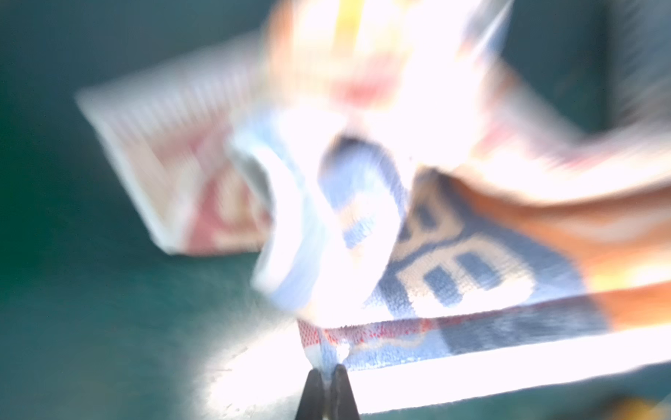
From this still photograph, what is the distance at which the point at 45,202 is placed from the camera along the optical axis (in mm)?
108

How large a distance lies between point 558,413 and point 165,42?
444 millimetres

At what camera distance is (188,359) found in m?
0.132

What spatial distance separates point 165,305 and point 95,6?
134 mm

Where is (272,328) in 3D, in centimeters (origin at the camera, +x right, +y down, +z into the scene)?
(-4.0, 6.9, 14.8)

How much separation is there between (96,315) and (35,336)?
0.026 metres

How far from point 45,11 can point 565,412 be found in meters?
0.491

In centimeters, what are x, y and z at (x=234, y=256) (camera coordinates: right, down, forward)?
(-5.8, 2.5, 13.7)

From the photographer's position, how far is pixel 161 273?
0.411 ft

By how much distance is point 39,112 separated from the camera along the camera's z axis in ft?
0.347

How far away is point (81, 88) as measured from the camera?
110mm

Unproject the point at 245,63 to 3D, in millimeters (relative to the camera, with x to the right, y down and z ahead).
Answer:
(-48, -70, 131)

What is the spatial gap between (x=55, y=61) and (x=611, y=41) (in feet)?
1.250

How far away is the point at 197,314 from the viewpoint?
0.133 metres

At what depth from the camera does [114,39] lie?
0.372 feet

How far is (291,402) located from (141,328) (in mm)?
101

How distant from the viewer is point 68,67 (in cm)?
10.8

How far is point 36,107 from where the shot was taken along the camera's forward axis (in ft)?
0.345
